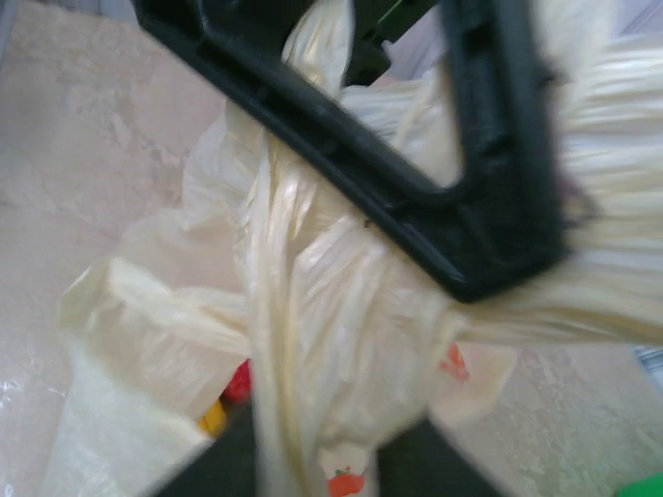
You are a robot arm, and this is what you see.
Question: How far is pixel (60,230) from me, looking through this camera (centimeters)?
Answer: 33.8cm

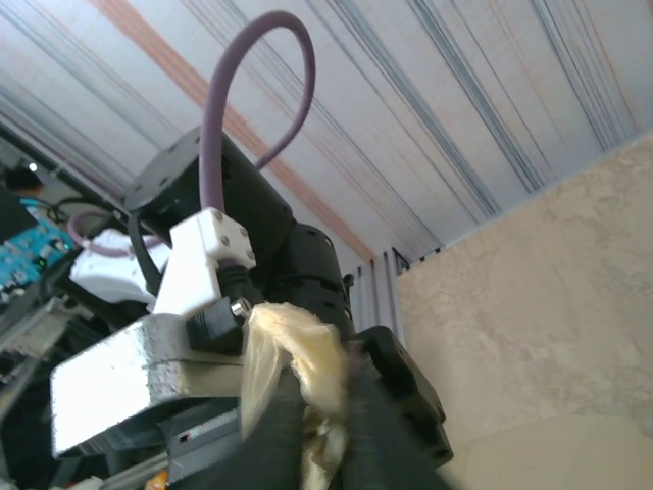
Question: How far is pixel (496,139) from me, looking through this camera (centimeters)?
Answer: 60.2cm

